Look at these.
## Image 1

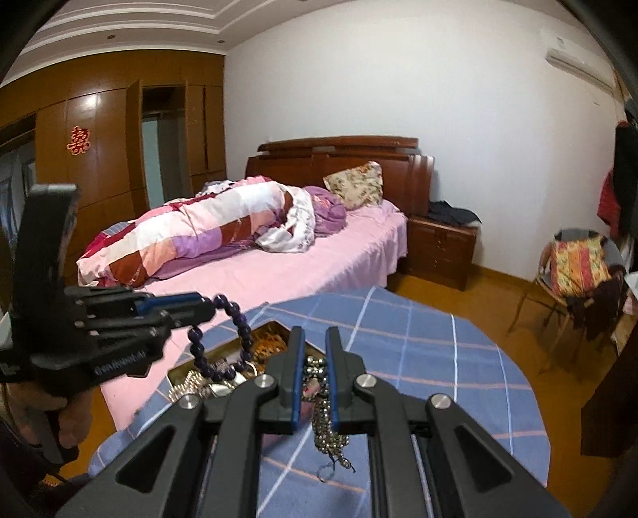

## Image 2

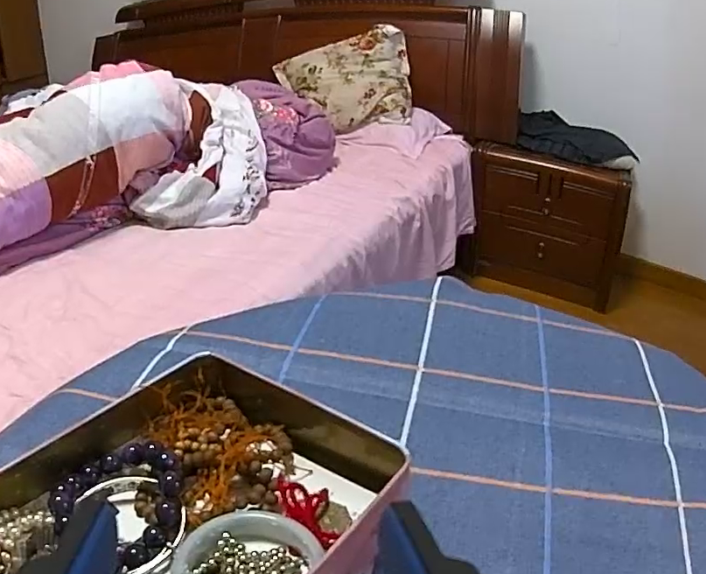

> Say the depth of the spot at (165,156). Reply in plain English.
By my estimate, the spot at (165,156) is 1.08 m from the camera.
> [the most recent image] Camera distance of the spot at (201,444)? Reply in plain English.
Seen from the camera, the spot at (201,444) lies at a depth of 0.27 m.
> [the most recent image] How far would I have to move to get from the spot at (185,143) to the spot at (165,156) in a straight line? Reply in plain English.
From the spot at (185,143) to the spot at (165,156) it is 0.07 m.
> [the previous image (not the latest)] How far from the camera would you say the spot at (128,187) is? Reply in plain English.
The picture puts the spot at (128,187) at a depth of 2.14 m.
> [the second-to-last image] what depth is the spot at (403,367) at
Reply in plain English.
The picture puts the spot at (403,367) at a depth of 0.34 m.
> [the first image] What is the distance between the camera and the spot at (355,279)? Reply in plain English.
The z-distance from the camera to the spot at (355,279) is 1.11 m.
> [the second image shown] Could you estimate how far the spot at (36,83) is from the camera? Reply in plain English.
The picture puts the spot at (36,83) at a depth of 2.72 m.
